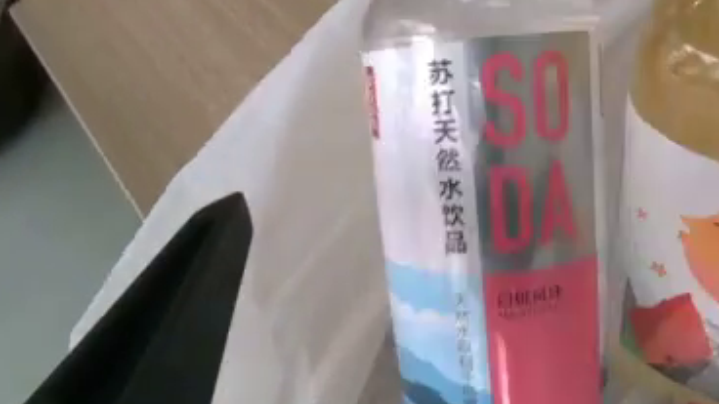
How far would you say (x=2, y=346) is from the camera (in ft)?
4.091

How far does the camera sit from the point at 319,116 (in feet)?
0.638

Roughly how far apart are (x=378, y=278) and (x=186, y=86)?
0.204 metres

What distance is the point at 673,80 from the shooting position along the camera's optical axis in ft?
0.385

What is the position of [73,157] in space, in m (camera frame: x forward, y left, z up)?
(1.504, 0.619, 0.095)

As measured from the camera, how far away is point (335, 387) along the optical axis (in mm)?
230

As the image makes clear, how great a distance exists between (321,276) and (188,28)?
0.259 meters

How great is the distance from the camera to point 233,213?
0.116 m

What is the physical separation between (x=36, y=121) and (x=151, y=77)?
1.339 meters

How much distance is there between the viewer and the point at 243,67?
38.1cm

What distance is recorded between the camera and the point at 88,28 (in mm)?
450

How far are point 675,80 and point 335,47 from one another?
0.104 meters

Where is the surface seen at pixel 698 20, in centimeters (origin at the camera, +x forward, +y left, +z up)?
(11.2, -6.3, 3.4)

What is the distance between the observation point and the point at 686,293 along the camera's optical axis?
145 millimetres

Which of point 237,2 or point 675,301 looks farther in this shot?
point 237,2

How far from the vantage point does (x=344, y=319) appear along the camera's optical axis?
0.229 m

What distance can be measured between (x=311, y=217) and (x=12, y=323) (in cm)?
125.8

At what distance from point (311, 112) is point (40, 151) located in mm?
1518

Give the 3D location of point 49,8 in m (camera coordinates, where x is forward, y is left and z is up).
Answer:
(0.479, 0.210, 0.132)
